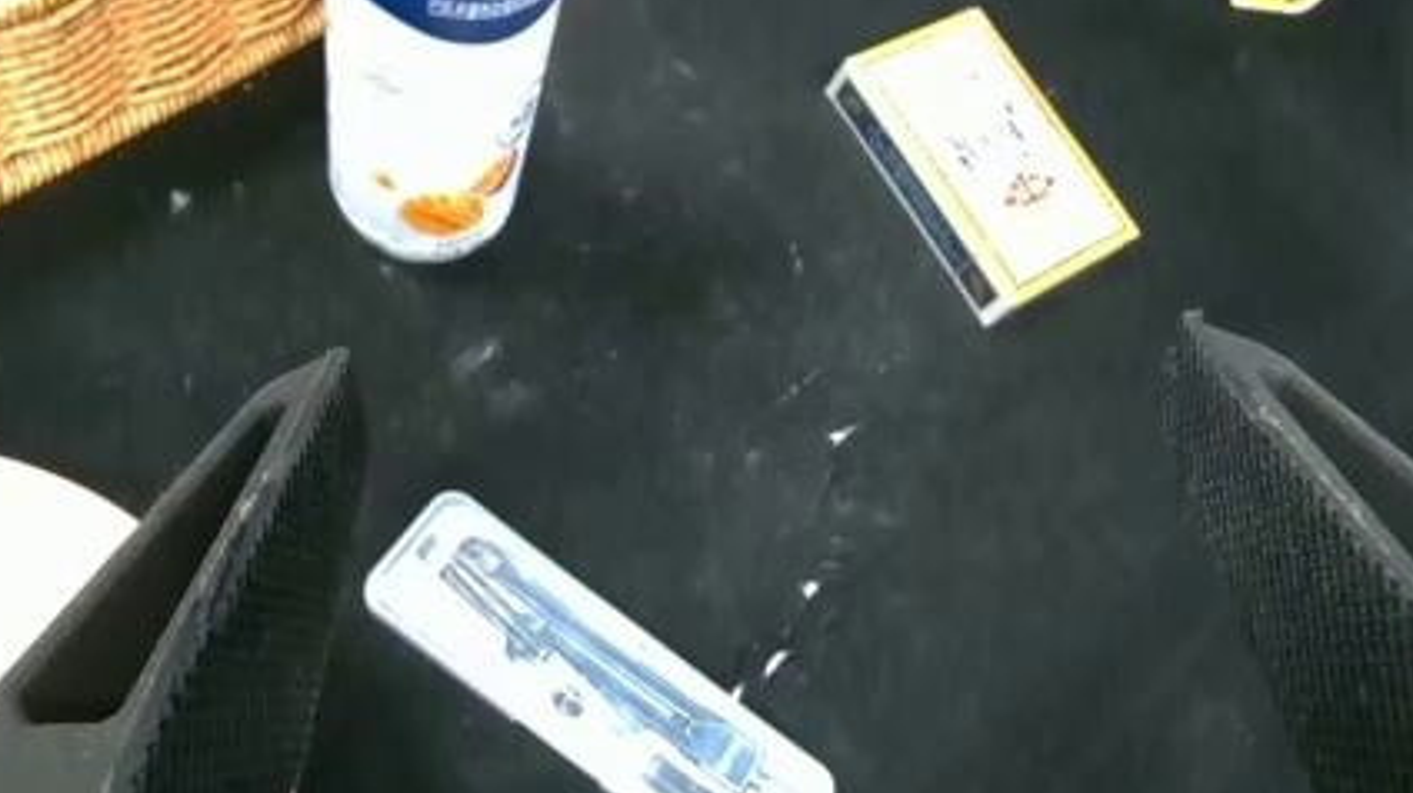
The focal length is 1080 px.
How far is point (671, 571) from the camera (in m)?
0.29
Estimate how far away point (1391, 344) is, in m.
0.39
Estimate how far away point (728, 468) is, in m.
0.30
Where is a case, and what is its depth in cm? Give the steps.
Pixel: (598, 698)
Edges: (564, 757), (653, 641)
Span in the image = sqrt((653 - 564)^2 + (757 - 641)^2) = 146 px
Physical span ≈ 3.5 cm
Depth = focal length * physical span / span in the image = 1080 * 3.5 / 146 = 25.9 cm
